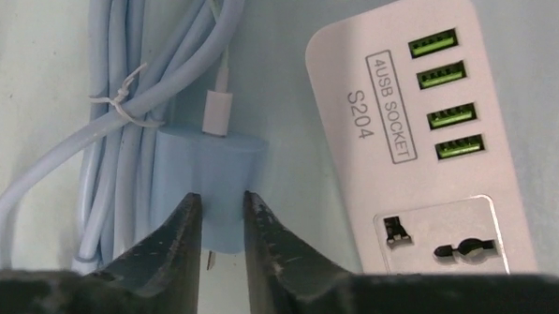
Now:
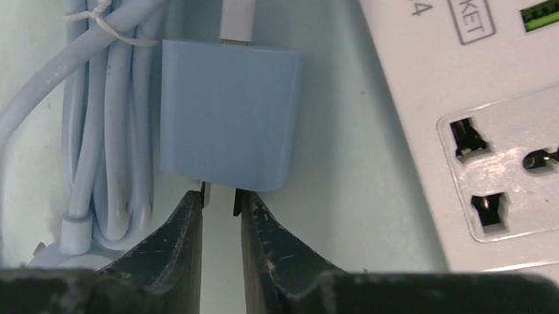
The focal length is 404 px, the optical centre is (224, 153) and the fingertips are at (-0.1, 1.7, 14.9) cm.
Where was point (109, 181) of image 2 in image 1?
[116, 230]
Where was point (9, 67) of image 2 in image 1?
[33, 117]
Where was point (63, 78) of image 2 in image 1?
[84, 146]
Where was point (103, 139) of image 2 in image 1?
[113, 198]
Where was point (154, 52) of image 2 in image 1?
[154, 136]
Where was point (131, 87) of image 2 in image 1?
[139, 160]
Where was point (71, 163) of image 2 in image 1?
[84, 213]
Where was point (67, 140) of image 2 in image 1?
[82, 193]
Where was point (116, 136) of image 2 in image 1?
[126, 196]
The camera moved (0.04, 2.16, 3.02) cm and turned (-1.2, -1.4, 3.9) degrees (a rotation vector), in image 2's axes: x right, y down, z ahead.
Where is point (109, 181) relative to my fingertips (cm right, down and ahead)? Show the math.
In image 1: (116, 230)
Lens distortion: small
Without the rotation = (116, 230) rotated by (1.2, 1.4, -3.9) degrees = (132, 228)
Disparity in y = 228 - 181 = 47 px
Pixels from centre = 228 - 153 = 75 px
Depth = (focal length * move down - pixels from centre * move ahead) / disparity = (404 * 2.16 - 75 * 3.02) / 47 = (872.64 - 226.5) / 47 = 646.14 / 47 = 13.7 cm
Right of the camera = (x - centre x) * depth / focal length = (109 - 224) * 13.7 / 404 = -3.9 cm
Down from the camera = (y - centre y) * depth / focal length = (181 - 153) * 13.7 / 404 = 0.9 cm
From the fingertips = (right, down, depth) - fingertips = (-3.9, 0.9, 13.7) - (-0.1, 1.7, 14.9) = (-3.8, -0.8, -1.2) cm
Between the fingers? maybe
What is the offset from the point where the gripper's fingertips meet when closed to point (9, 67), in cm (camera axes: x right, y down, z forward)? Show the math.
In image 1: (33, 117)
Lens distortion: small
Without the rotation = (33, 117) rotated by (1.2, 1.4, -3.9) degrees = (42, 122)
Disparity in y = 122 - 67 = 55 px
Pixels from centre = 122 - 153 = -31 px
Depth = (focal length * move down - pixels from centre * move ahead) / disparity = (404 * 2.16 - (-31) * 3.02) / 55 = (872.64 - (-93.62)) / 55 = 966.26 / 55 = 17.6 cm
Right of the camera = (x - centre x) * depth / focal length = (9 - 224) * 17.6 / 404 = -9.4 cm
Down from the camera = (y - centre y) * depth / focal length = (67 - 153) * 17.6 / 404 = -3.7 cm
From the fingertips = (right, down, depth) - fingertips = (-9.4, -3.7, 17.6) - (-0.1, 1.7, 14.9) = (-9.3, -5.4, 2.7) cm
Between the fingers? no
